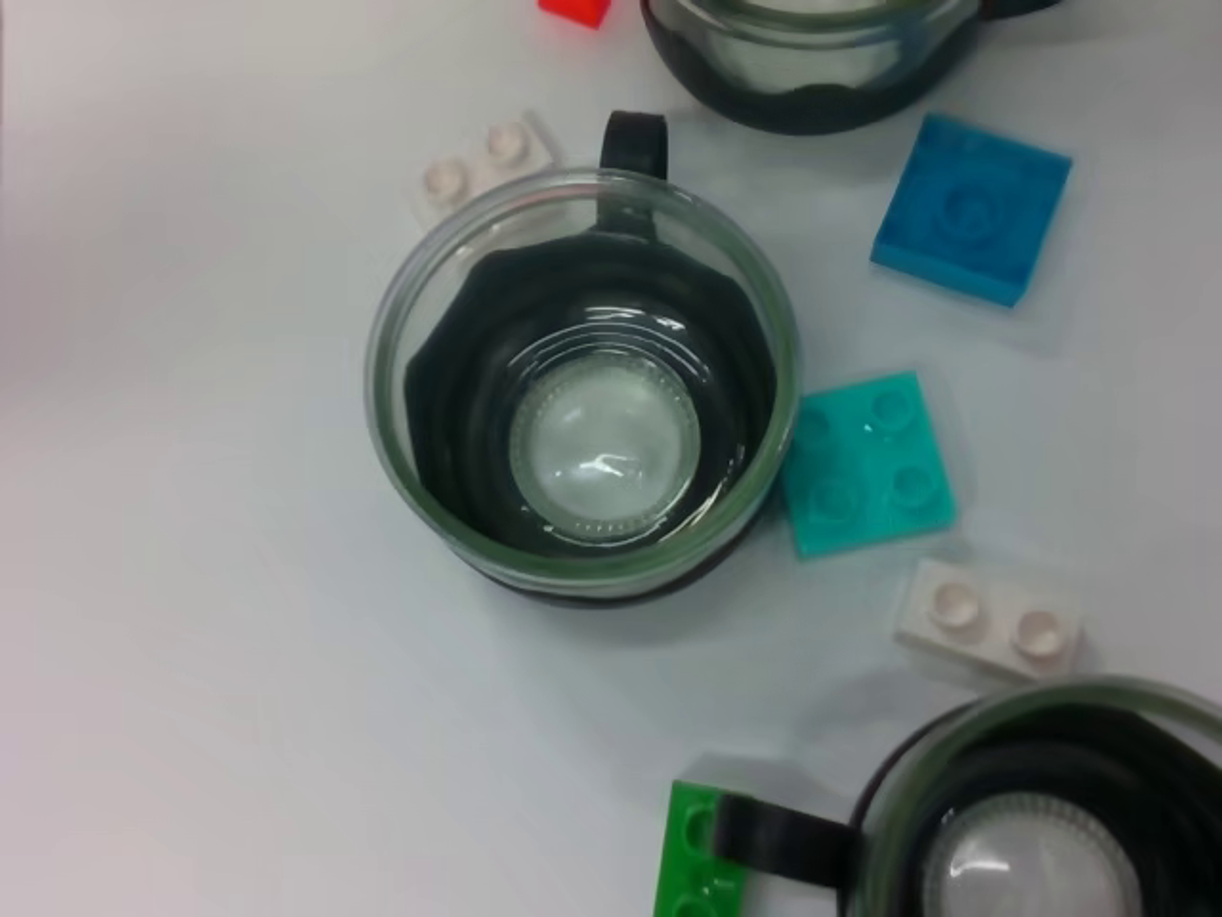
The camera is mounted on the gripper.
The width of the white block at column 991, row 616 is 1.6cm.
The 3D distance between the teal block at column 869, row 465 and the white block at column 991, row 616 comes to 3.7cm.
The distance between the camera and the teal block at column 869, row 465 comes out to 23.5cm.
